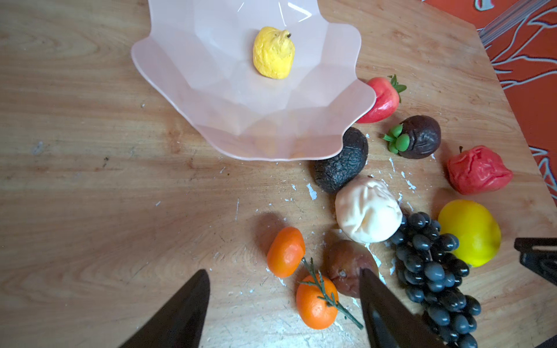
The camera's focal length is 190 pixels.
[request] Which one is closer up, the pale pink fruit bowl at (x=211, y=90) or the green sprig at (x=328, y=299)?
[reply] The green sprig sits closer.
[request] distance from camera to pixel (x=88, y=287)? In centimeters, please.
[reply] It's roughly 15.3 cm from the lens.
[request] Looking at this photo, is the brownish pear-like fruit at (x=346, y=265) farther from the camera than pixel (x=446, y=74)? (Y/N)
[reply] N
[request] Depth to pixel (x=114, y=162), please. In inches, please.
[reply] 7.2 in, roughly.
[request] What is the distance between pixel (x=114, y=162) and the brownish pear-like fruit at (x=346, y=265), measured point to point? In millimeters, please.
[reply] 238 mm or so.
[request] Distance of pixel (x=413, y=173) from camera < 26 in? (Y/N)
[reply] Y
